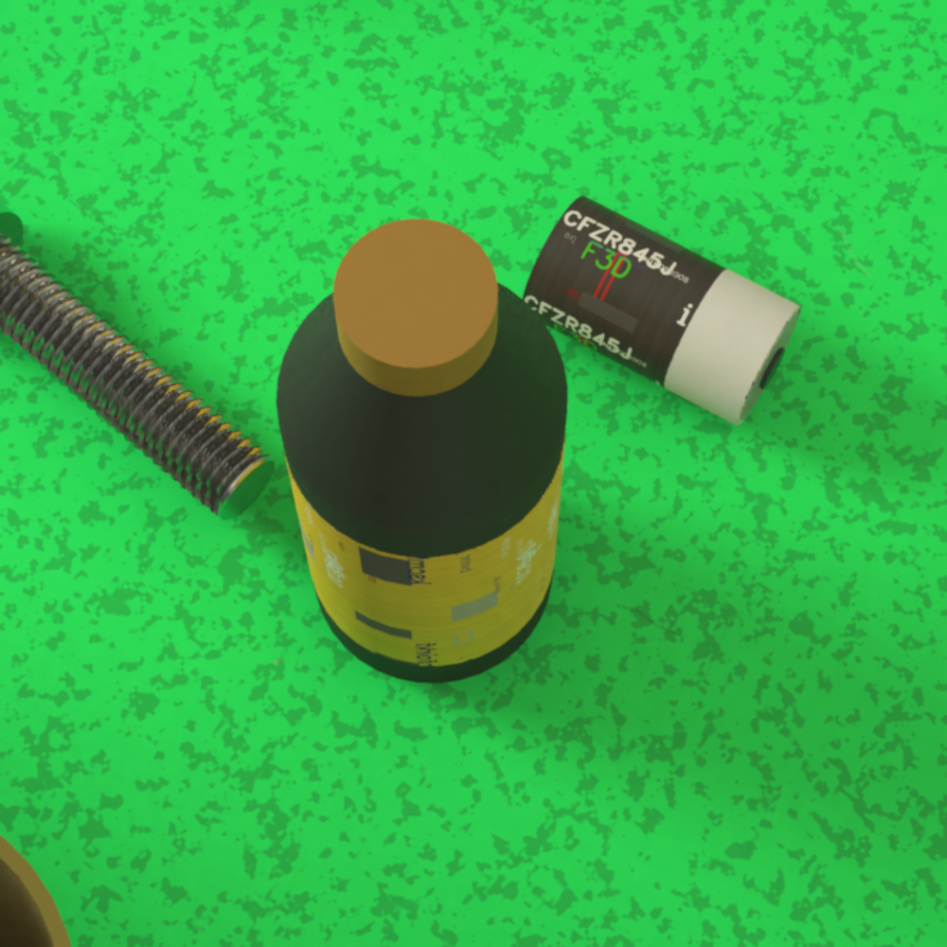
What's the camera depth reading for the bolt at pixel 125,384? 21.9 inches.
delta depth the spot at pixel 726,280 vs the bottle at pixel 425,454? 4.7 inches.
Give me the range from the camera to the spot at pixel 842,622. 22.0 inches.
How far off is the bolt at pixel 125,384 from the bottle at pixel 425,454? 5.5 inches.
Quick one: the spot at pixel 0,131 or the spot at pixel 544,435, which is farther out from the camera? The spot at pixel 0,131.
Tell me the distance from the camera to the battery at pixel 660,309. 21.8 inches.
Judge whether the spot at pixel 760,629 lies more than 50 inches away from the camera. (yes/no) No.
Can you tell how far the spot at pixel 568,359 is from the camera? 23.0 inches.
